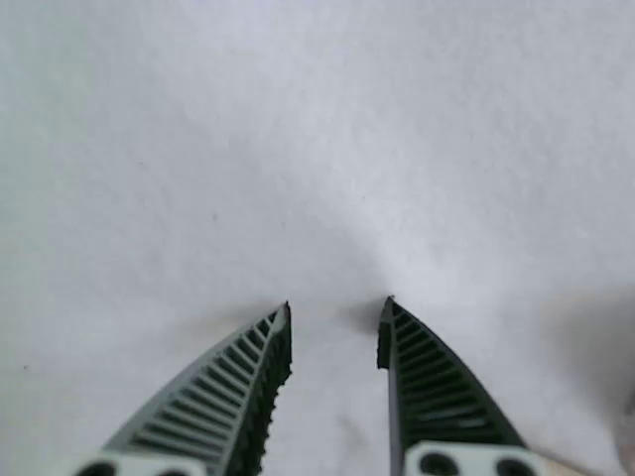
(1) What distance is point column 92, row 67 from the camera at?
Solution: around 12 cm
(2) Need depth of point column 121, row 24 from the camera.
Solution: around 12 cm
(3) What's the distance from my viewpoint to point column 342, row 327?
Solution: around 13 cm
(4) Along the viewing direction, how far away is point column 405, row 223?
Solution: around 12 cm
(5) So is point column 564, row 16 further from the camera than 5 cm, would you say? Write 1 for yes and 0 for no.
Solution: 1
